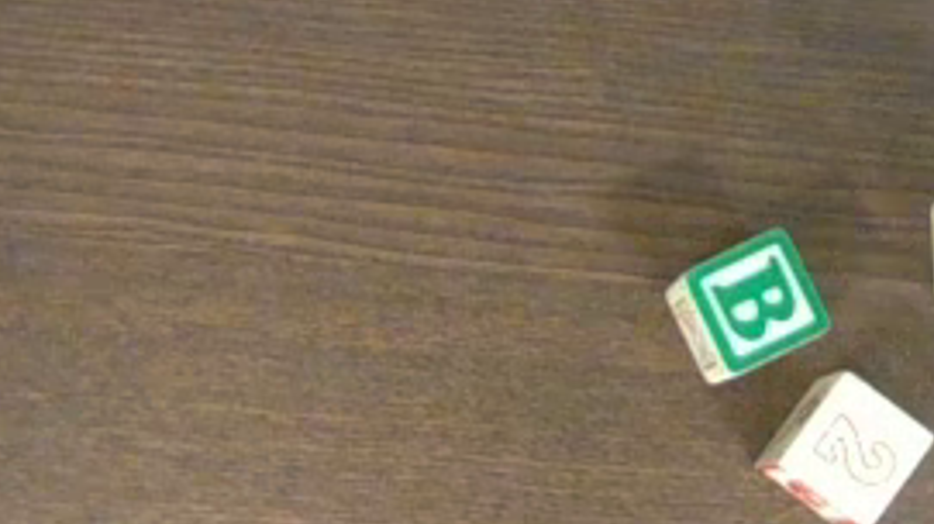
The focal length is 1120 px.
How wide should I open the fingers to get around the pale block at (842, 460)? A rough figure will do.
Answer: Just about 0.03 metres.
